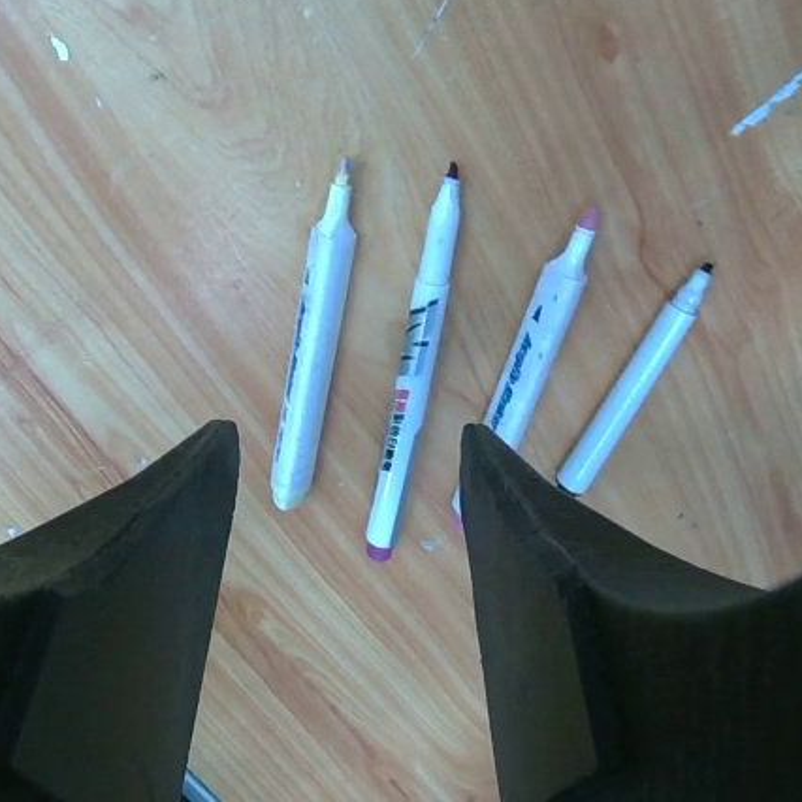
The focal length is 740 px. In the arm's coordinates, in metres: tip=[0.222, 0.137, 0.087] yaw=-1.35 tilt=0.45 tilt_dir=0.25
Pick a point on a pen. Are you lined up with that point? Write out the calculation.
Pen: pixel (428, 304)
Where the gripper would land: (359, 309)
Gap right in the image ≈ 0.020 m
Gap up in the image ≈ 0.006 m
Image right, in the arm's axes = (cos(yaw), sin(yaw)) = (cos(-1.35), sin(-1.35)) = (0.219, -0.976)
Image up, in the arm's axes = (-sin(yaw), cos(yaw)) = (0.976, 0.219)
Move = gap right × image right + gap up × image up = 0.020 × (0.219, -0.976) + 0.006 × (0.976, 0.219) = (0.010, -0.018) m
Goal = tip + move = (0.222, 0.137) + (0.010, -0.018) = (0.232, 0.119) m
Distance to move = √(0.010² + (-0.018)²) = 0.021 m
Lined up (within 0.02 m)? 0.021 ≥ 0.02, so no
